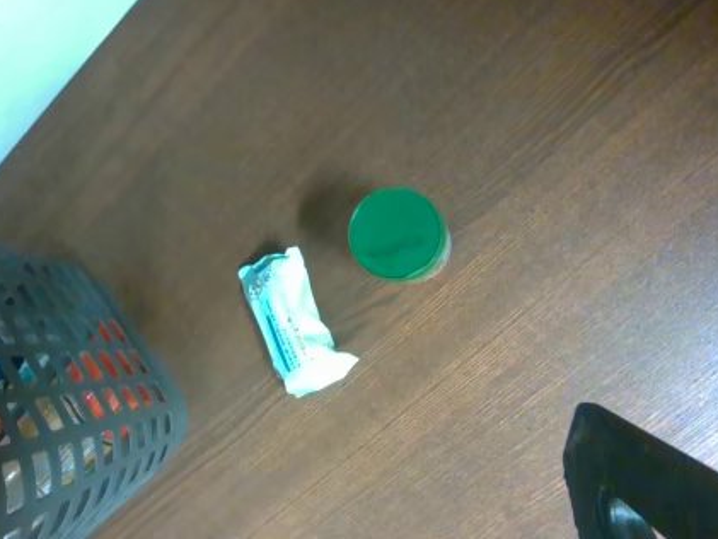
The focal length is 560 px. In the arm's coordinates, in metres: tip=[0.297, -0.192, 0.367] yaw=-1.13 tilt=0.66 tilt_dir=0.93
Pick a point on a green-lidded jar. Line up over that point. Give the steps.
Green-lidded jar: pixel (398, 234)
Where the gripper would land: (448, 337)
Gap right in the picture ≈ -0.025 m
Gap up in the picture ≈ 0.074 m
Picture right, in the arm's axes = (cos(yaw), sin(yaw)) = (cos(-1.13), sin(-1.13)) = (0.427, -0.904)
Picture up, in the arm's axes = (-sin(yaw), cos(yaw)) = (0.904, 0.427)
Move = gap right × picture right + gap up × picture up = -0.025 × (0.427, -0.904) + 0.074 × (0.904, 0.427) = (0.056, 0.054) m
Target = tip + move = (0.297, -0.192) + (0.056, 0.054) = (0.353, -0.138) m
Distance to move = √(0.056² + 0.054²) = 0.078 m
Lined up before the move (within 0.02 m)? 0.078 ≥ 0.02, so no
